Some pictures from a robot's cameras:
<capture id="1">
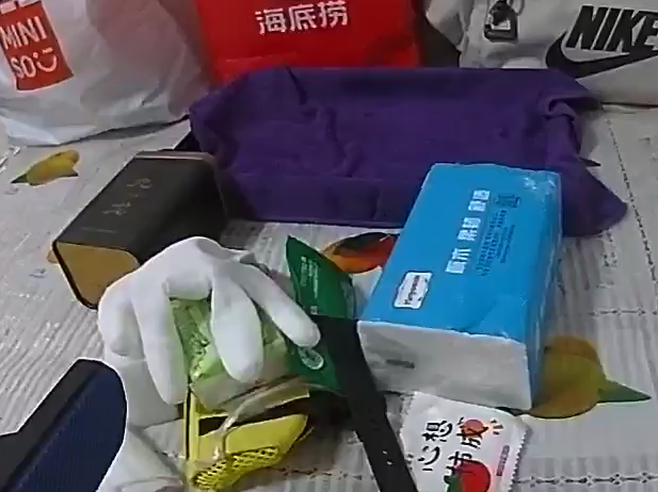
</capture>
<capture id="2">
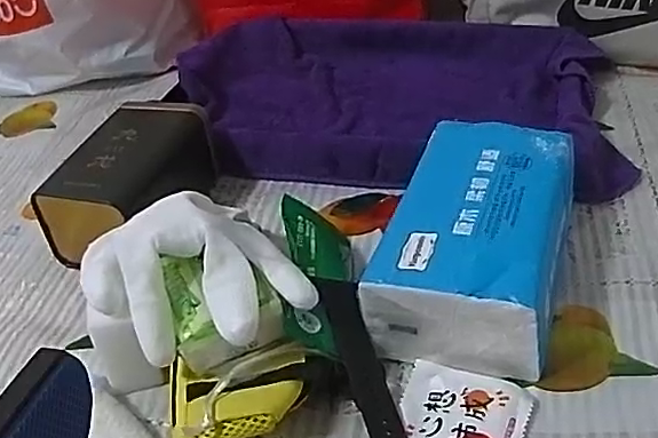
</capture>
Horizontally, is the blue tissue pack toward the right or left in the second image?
Right
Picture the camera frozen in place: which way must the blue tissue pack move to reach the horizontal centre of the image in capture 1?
Left
